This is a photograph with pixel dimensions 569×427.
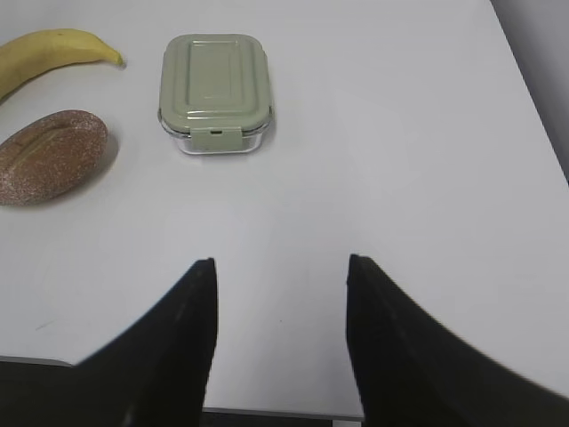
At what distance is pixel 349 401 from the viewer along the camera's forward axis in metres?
0.314

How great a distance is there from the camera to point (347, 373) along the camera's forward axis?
0.325m

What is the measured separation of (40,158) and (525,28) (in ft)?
1.972

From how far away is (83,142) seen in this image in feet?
1.249

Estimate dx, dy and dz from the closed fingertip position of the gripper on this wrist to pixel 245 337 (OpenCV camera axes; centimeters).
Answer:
(-3.0, 8.2, 21.5)

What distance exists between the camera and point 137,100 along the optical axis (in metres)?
0.479

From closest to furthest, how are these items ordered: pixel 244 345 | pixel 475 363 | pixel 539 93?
1. pixel 475 363
2. pixel 244 345
3. pixel 539 93

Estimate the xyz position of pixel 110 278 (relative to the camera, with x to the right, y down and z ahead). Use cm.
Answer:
(-14.3, 6.6, 35.8)

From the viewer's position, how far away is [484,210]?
419 millimetres

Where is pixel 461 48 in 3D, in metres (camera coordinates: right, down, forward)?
(0.226, -0.192, 0.567)

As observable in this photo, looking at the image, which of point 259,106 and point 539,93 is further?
point 539,93

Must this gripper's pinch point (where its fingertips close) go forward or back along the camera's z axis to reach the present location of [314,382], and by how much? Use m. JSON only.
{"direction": "forward", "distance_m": 0.199}

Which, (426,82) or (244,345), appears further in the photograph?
(426,82)

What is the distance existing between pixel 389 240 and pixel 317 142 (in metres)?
0.131

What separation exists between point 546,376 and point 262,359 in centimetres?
21.5

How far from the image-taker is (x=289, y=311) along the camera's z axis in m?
0.350

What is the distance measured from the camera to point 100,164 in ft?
1.397

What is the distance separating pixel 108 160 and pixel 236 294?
0.191 m

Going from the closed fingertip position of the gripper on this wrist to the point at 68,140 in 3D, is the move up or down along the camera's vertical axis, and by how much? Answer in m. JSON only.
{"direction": "up", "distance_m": 0.074}

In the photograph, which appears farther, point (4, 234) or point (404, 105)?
point (404, 105)

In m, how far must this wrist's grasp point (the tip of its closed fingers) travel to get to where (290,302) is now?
0.240

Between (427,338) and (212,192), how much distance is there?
349 mm

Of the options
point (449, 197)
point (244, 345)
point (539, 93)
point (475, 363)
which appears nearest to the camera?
point (475, 363)

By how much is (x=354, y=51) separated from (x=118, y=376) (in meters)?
0.540

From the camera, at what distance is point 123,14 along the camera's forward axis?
568 millimetres

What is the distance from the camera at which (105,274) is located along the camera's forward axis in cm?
36.0

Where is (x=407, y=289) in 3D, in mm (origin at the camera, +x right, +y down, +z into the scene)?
(102, 77, 367)
